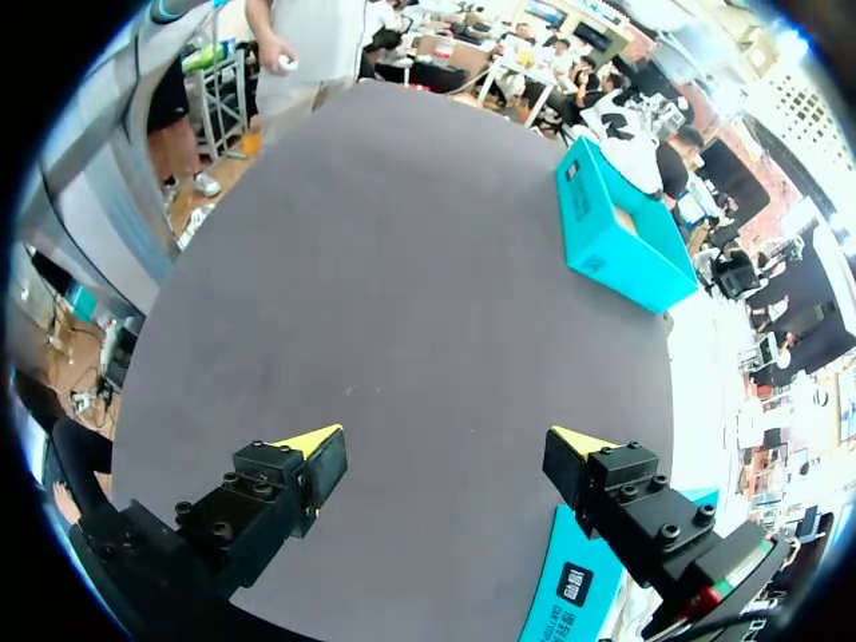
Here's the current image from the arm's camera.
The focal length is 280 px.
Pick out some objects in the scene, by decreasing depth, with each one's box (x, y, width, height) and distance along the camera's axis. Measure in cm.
black office chair: [531, 107, 40, 41]; 241.0 cm
turquoise storage bin: [556, 139, 142, 174]; 42.6 cm

